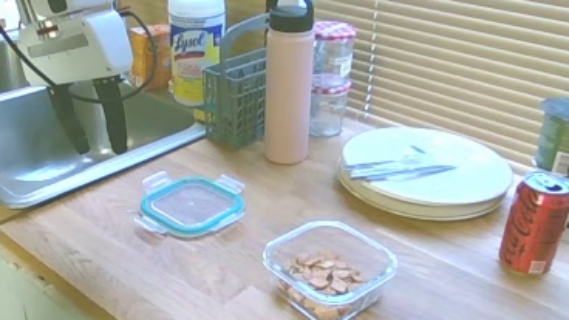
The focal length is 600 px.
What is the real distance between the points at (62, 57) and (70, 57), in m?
0.018
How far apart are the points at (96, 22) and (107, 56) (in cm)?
3.9
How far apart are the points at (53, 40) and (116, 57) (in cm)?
11.7
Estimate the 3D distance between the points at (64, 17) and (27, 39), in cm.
12.1
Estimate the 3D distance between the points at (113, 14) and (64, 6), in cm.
5.5
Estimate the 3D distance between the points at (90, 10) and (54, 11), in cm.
4.2
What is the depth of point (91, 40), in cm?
69.6
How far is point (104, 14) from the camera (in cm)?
69.2
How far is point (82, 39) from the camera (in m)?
0.713
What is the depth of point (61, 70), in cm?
76.8
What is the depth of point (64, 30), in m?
0.724
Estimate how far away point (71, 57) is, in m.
0.740
